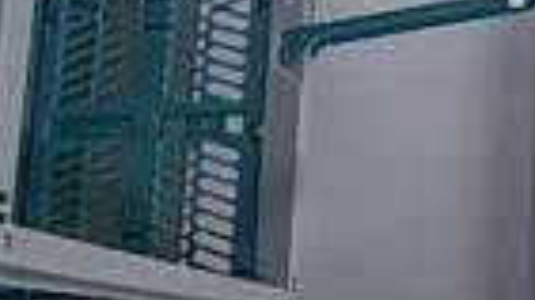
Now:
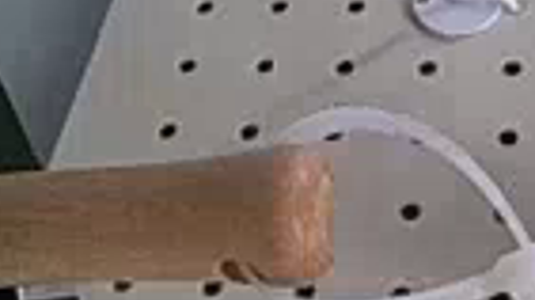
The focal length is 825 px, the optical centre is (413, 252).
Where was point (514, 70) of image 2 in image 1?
out of view
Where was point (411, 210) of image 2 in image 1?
out of view
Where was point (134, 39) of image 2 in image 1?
out of view
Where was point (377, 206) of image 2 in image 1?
out of view
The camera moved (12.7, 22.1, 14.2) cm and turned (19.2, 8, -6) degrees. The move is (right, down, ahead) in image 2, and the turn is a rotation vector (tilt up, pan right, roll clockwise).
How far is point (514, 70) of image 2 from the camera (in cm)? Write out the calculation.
In image 1: out of view, so can't triangulate
Depth by eye ≈ 28.3 cm
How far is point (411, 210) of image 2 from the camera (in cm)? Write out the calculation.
In image 1: out of view, so can't triangulate
Depth by eye ≈ 25.9 cm
